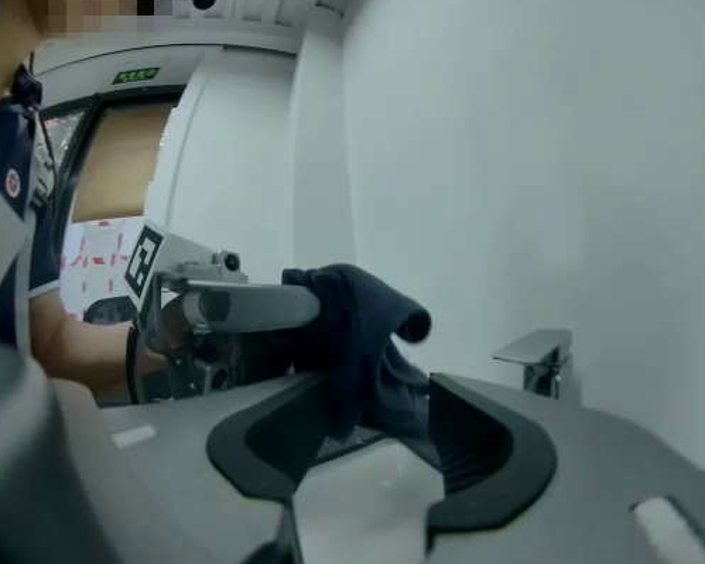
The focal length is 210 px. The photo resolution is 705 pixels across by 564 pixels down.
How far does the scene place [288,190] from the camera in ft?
2.134

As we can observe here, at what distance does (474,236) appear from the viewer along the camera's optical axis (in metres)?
0.294

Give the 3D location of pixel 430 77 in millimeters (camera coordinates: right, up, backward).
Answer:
(156, 443, -327)

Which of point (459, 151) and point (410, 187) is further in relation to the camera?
point (410, 187)

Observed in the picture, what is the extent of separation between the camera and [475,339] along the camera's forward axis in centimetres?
29.6

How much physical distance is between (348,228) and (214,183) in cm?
65.0

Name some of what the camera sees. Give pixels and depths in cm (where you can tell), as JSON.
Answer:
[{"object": "cloth", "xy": [360, 325]}, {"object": "faucet", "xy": [541, 355], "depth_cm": 12.9}]

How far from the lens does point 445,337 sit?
1.156 ft

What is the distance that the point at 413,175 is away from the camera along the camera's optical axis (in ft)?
1.351

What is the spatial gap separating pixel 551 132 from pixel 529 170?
0.197 feet

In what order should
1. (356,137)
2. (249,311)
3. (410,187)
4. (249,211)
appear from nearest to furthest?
(249,311) → (410,187) → (356,137) → (249,211)

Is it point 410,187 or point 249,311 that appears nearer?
point 249,311

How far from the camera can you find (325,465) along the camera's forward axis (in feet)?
0.884

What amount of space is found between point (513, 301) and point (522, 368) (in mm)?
92

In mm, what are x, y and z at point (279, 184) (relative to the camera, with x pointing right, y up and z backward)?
(-334, 429, -883)

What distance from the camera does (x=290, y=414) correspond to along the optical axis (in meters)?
0.067

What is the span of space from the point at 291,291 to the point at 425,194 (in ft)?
1.177

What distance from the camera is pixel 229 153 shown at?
0.821m
